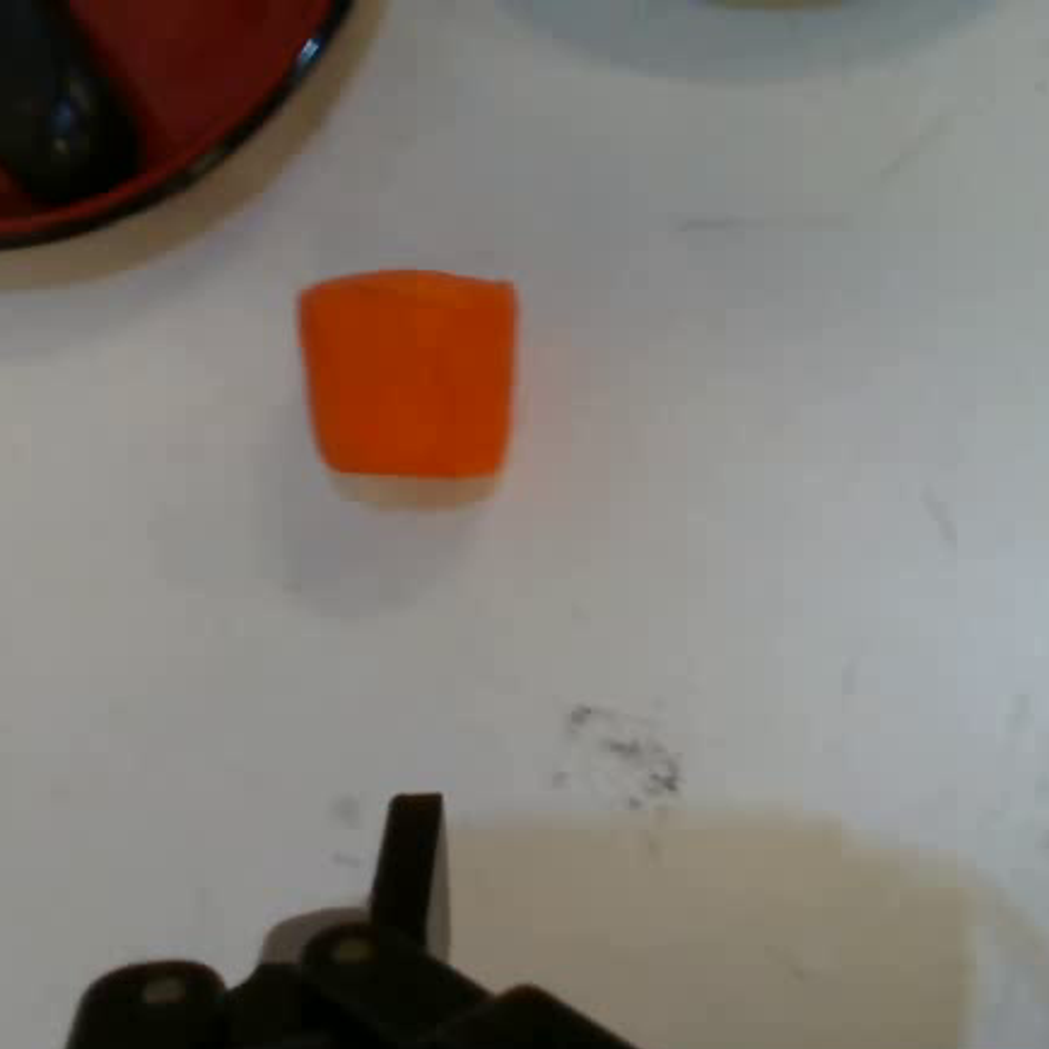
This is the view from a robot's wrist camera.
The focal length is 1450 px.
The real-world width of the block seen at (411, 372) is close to two inches.
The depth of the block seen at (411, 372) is fourteen inches.
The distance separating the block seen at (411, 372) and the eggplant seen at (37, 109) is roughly five inches.
